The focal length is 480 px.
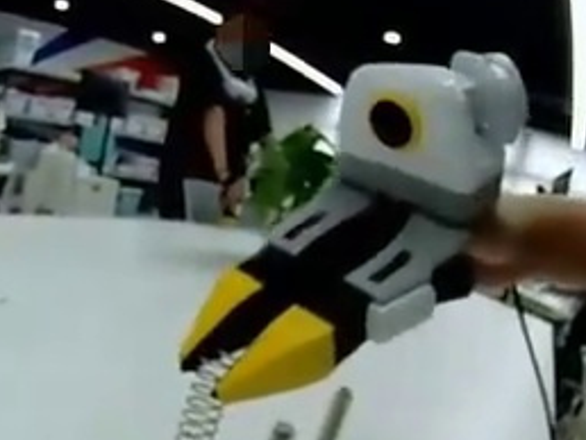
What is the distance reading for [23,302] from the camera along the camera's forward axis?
494 millimetres

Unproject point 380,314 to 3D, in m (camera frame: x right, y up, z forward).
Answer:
(0.035, -0.036, 0.186)

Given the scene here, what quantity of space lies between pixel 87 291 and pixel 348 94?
49.6cm

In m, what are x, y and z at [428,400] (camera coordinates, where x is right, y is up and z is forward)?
(0.165, -0.203, 0.525)

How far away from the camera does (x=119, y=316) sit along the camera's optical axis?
0.534m

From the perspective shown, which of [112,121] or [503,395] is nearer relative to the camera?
[503,395]

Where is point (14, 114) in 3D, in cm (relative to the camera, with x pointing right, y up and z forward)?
(-262.2, 119.8, 412.3)

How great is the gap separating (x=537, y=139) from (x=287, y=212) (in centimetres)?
441.7

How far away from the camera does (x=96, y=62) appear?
15.638 feet

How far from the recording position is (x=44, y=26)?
4.293 meters

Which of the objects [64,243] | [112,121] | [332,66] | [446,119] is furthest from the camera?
[332,66]

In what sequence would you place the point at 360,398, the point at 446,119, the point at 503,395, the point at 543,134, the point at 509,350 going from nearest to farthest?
the point at 446,119 → the point at 360,398 → the point at 503,395 → the point at 509,350 → the point at 543,134

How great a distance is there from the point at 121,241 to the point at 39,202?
1.926 meters

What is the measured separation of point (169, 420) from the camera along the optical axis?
1.083 ft

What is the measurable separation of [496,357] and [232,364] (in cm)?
81.8

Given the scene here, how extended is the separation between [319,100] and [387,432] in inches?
213.81

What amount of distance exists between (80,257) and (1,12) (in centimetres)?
460.5

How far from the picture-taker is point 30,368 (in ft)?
1.132

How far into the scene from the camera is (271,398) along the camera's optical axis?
0.419 m

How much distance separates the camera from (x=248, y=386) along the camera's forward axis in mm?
171

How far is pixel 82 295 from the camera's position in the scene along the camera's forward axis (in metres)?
0.570

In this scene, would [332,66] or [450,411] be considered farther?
[332,66]

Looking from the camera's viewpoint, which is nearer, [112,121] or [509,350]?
[509,350]
